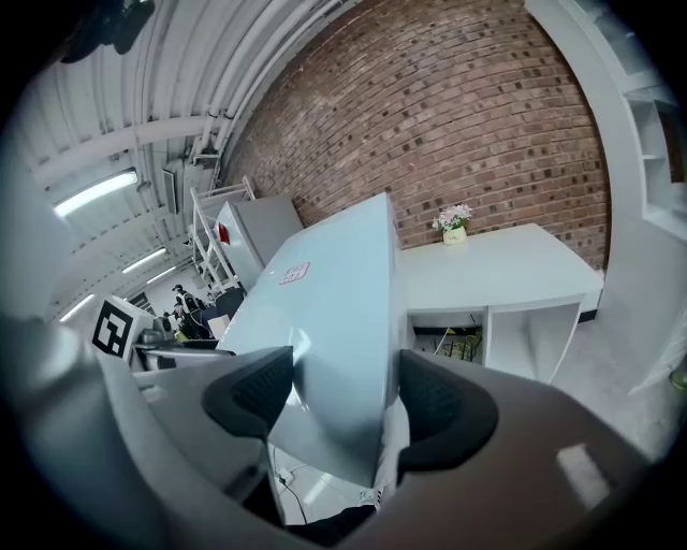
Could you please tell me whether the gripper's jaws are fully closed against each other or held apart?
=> The gripper's jaws are held apart, with a gap between them.
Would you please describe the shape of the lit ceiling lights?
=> The lit ceiling lights are long and narrow, like straight bars.
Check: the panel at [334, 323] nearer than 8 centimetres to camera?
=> No
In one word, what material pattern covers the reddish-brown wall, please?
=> Brick
